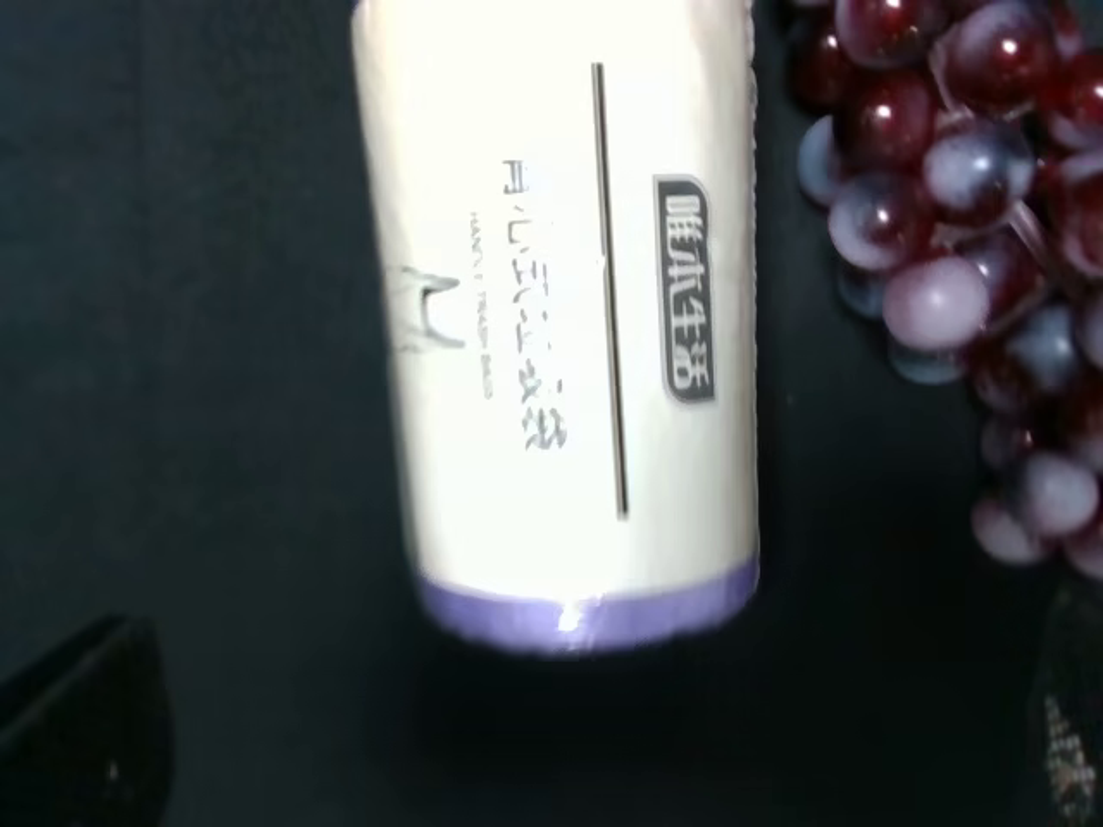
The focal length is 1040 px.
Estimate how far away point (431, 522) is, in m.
0.17
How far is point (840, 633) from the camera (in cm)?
24.1
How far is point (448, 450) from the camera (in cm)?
16.7
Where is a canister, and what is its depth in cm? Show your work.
Position in the image: (560, 328)
Endpoints: (388, 328), (753, 322)
Size in the image = sqrt((753 - 388)^2 + (328 - 322)^2) = 365 px
True size: about 6.0 cm
Distance from the camera = focal length * true size / size in the image = 1040 * 6.0 / 365 = 17.1 cm
